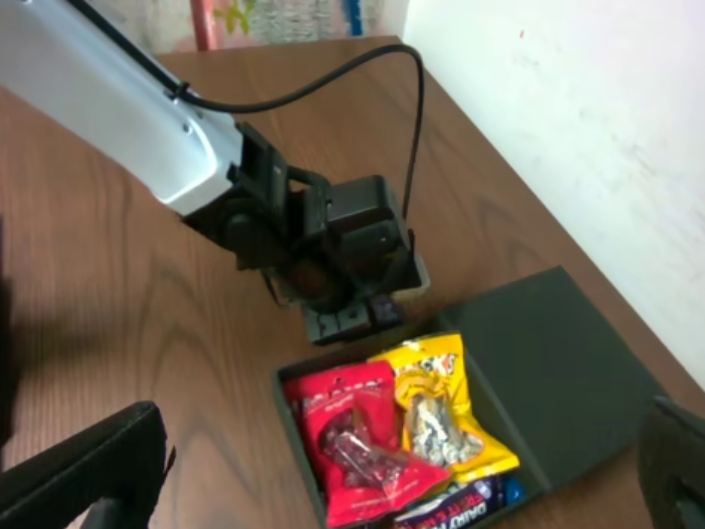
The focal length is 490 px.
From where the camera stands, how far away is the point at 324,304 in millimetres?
463

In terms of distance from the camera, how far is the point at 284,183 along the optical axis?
37.4cm

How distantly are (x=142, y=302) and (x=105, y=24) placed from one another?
0.38 m

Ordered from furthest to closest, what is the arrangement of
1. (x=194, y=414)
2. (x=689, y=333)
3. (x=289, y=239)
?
(x=689, y=333) → (x=194, y=414) → (x=289, y=239)

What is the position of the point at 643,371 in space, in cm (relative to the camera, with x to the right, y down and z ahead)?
(30.7, 11.3, 48.6)

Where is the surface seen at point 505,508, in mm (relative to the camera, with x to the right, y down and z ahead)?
(130, 207, 401)

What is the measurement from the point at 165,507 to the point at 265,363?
16.3 cm

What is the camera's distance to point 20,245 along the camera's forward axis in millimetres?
620

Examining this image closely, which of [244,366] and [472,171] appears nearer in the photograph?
[244,366]

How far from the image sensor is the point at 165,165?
12.21 inches

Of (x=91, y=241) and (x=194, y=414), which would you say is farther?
(x=91, y=241)

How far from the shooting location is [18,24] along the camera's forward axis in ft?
0.78

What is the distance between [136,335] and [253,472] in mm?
205

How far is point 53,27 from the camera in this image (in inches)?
9.57

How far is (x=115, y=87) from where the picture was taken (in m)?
0.27

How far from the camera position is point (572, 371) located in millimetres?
479

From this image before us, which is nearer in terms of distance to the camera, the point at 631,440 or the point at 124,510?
the point at 124,510

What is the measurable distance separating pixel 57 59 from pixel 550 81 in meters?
0.69

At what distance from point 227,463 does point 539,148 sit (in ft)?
2.15

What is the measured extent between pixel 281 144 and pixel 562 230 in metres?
0.46

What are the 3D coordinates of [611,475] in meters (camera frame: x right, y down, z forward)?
(0.278, 0.227, 0.497)

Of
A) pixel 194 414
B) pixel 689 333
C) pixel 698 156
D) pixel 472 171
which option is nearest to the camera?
pixel 194 414

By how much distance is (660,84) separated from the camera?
0.57 m
